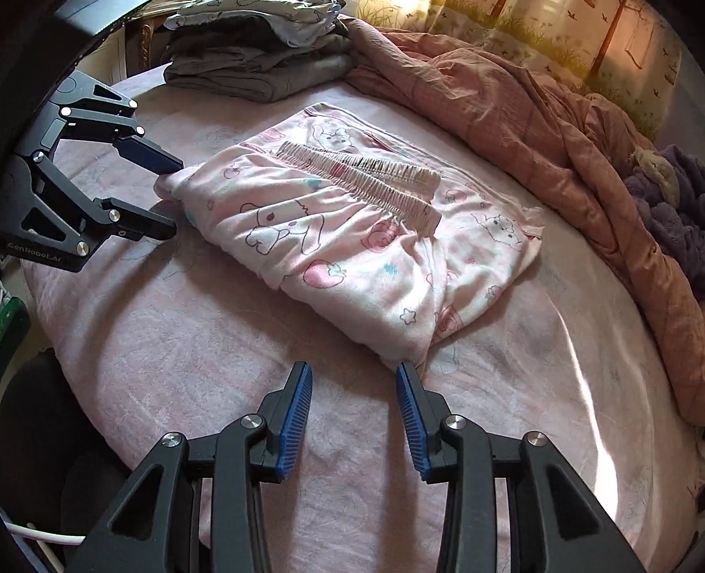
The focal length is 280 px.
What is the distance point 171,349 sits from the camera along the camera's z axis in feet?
0.38

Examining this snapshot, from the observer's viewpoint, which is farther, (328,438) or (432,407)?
(328,438)

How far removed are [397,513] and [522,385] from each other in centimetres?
11.2

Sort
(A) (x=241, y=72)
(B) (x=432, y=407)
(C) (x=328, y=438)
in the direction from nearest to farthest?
(B) (x=432, y=407), (C) (x=328, y=438), (A) (x=241, y=72)

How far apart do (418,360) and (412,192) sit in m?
0.11

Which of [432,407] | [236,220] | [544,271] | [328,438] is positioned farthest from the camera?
[544,271]

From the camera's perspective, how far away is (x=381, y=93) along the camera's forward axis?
1.352 ft

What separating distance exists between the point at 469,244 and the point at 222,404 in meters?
0.18

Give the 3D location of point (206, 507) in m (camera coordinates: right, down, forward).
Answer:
(-0.065, 0.095, 0.079)

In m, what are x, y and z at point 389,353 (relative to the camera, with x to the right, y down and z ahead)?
(0.017, 0.030, 0.124)

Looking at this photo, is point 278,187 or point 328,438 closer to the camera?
point 328,438

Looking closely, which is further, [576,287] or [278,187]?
[576,287]

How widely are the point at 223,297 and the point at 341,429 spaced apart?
3.58 inches

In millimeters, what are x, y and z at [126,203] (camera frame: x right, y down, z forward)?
(-124, -47, 110)

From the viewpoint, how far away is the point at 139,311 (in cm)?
12.1

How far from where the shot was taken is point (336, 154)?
199mm

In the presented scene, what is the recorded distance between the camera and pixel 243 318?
134 mm

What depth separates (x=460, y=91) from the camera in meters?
0.34

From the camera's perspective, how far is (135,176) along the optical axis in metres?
0.18

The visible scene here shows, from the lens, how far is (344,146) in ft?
0.76

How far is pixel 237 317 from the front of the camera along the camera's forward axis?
0.440 ft

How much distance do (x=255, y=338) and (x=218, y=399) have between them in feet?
0.12

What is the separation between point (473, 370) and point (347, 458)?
85mm
